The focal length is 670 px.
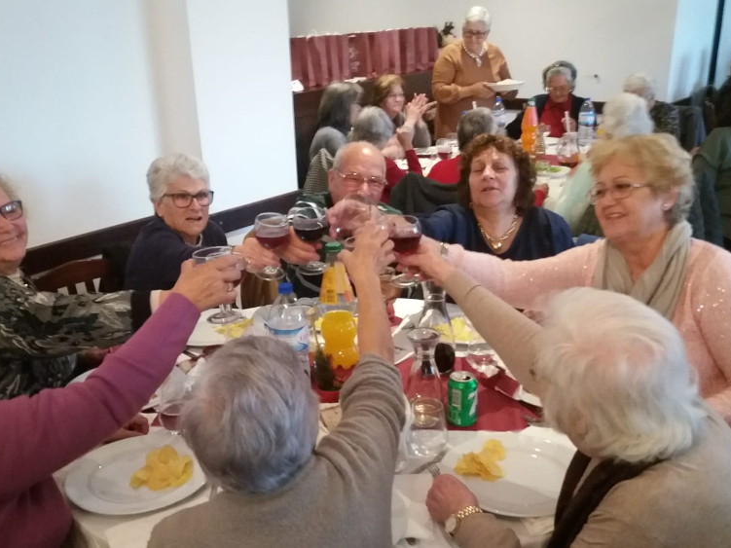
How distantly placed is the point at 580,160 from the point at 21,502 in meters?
3.78

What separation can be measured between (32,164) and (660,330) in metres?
2.80

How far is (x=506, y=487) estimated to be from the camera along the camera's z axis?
56.6 inches

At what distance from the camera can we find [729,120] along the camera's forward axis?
12.9 feet

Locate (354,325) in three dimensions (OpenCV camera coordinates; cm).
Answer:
(-3, 14, 179)

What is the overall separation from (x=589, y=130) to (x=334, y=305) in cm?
364

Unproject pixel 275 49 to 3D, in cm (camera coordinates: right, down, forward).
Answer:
(-50, -126, 374)

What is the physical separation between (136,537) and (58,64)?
96.5 inches

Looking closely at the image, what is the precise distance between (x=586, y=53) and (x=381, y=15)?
2486 millimetres

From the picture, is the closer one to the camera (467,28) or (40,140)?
(40,140)

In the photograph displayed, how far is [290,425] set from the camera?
3.36 ft

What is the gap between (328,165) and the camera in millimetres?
4051

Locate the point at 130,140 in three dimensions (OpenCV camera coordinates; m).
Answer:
(-1.20, -0.68, 3.38)

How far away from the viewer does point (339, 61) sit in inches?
252

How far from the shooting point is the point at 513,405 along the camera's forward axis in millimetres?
1736

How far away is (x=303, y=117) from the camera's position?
576 centimetres

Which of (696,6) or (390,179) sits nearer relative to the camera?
(390,179)

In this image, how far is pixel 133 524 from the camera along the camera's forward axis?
137 cm

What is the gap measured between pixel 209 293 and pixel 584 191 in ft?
7.77

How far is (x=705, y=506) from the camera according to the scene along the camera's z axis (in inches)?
43.0

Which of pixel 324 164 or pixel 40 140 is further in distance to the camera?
pixel 324 164

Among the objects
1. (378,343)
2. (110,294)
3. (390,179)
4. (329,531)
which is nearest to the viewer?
(329,531)

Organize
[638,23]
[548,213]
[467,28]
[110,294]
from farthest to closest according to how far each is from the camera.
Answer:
[638,23]
[467,28]
[548,213]
[110,294]
